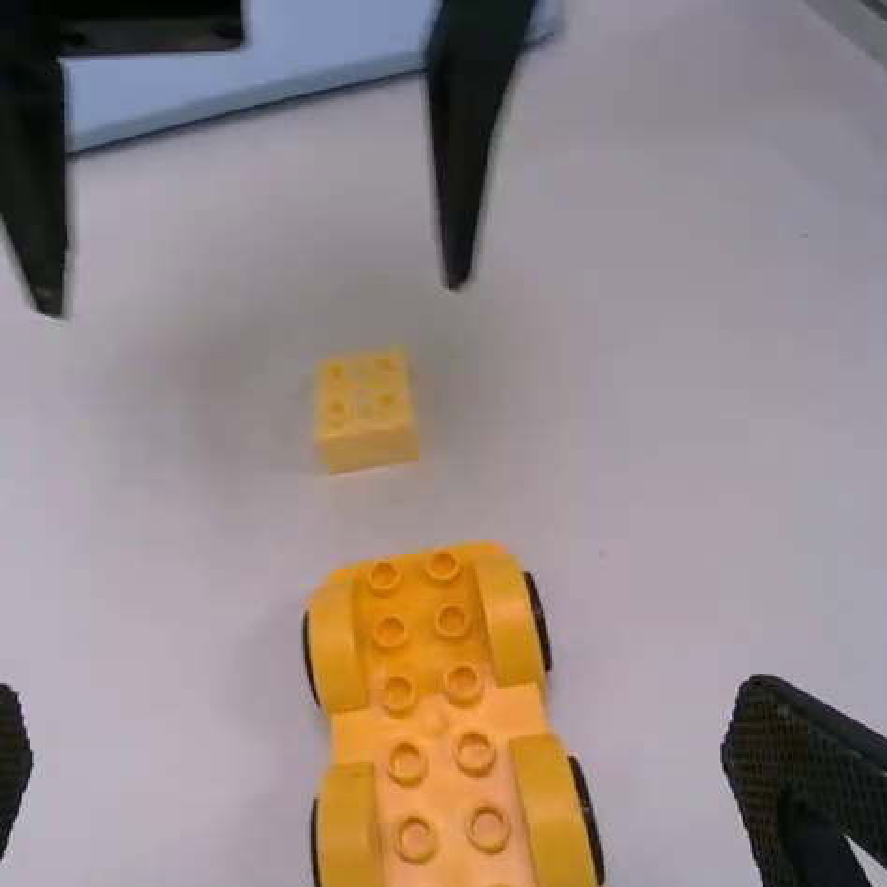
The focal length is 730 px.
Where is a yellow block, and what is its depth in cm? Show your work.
Position in the image: (474, 799)
Edge pixels: (334, 761), (542, 715)
Apparent size = √((542 − 334)² + (761 − 715)²) = 213 px
True size ≈ 5.0 cm
Distance from the camera = focal length × true size ÷ apparent size = 730 × 5.0 ÷ 213 = 17.1 cm
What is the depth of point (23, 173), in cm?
15.0
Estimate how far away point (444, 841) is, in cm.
15.5
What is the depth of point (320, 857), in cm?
15.0
